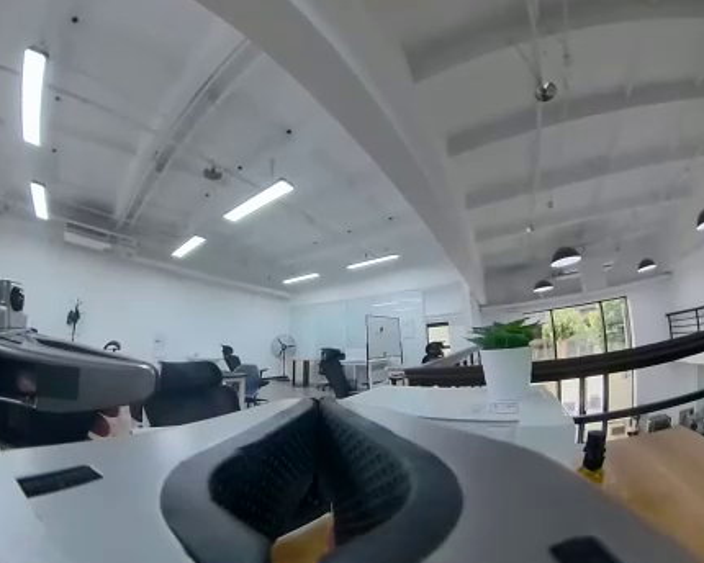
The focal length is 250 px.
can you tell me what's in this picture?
it's a wide, warped view of a bright white office with desks, dark chairs, ceiling lights, a standing fan, a whiteboard and a potted plant by a dark railing.

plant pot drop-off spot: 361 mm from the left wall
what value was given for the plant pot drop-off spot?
361 mm

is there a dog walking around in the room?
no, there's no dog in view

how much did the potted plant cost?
can't tell that from the photo

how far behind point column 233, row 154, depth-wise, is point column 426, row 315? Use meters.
roughly 3.00 metres

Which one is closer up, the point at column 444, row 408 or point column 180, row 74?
the point at column 444, row 408

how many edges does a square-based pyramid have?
a square-based pyramid has eight edges.

